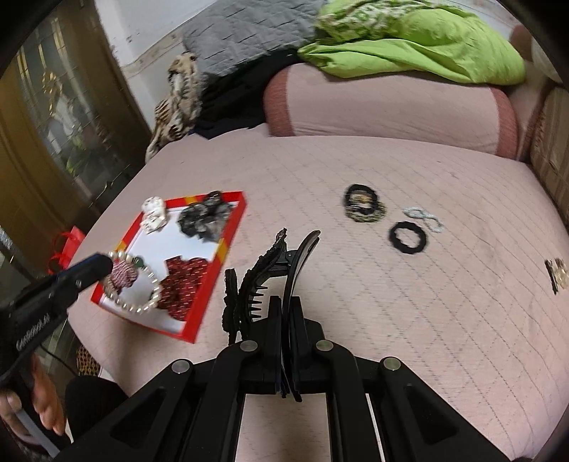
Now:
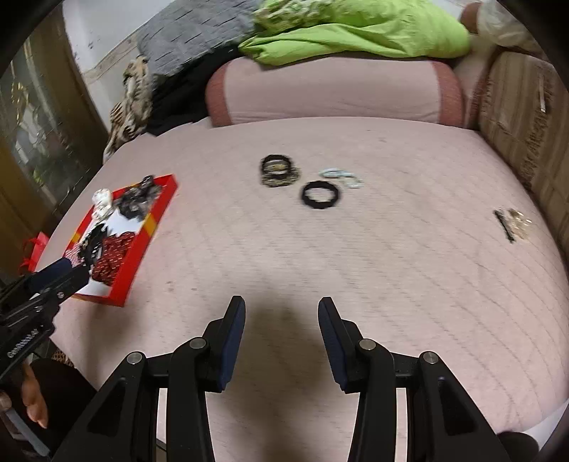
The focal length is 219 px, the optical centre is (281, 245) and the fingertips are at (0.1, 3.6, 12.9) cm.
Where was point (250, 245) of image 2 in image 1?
[344, 289]
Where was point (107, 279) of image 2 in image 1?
[176, 313]
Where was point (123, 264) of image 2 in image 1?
[196, 298]
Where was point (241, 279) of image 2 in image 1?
[339, 328]
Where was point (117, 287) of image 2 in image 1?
[189, 323]
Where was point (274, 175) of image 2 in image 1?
[361, 208]
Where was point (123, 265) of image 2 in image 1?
[196, 300]
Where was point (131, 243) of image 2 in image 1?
[202, 273]
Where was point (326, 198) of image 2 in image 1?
[414, 241]
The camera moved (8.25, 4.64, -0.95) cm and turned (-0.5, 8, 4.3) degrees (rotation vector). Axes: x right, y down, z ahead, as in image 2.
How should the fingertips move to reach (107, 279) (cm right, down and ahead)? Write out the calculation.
Match in image 1: (176, 313)
Lens distortion: large, but it has little effect on this depth
Corrected for the turn = (176, 313) rotated by (0.5, -8, -4.3) degrees = (142, 326)
Parallax in y = 326 - 279 = 47 px
Pixels from centre = 326 - 245 = 81 px
Depth = (focal length × move down - pixels from centre × move ahead) / parallax = (219 × 4.64 - 81 × (-0.95)) / 47 = (1016.16 - (-76.95)) / 47 = 1093.11 / 47 = 23.3 cm
Right of the camera ≈ -24.4 cm
Down from the camera ≈ 4.8 cm
From the fingertips = (right, down, depth) - fingertips = (-24.4, 4.8, 23.3) - (0.1, 3.6, 12.9) = (-24.5, 1.2, 10.4) cm
Between the fingers? no
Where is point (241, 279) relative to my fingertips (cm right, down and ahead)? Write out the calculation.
Match in image 1: (339, 328)
Lens distortion: too large to triangulate
Depth ≈ 24.0 cm
Right of the camera = (x - centre x) × depth / focal length = (241 - 281) × 24.0 / 219 = -4.4 cm
Down from the camera = (y - centre y) × depth / focal length = (279 - 245) × 24.0 / 219 = 3.7 cm
From the fingertips = (right, down, depth) - fingertips = (-4.4, 3.7, 24.0) - (0.1, 3.6, 12.9) = (-4.5, 0.1, 11.1) cm
Between the fingers? no
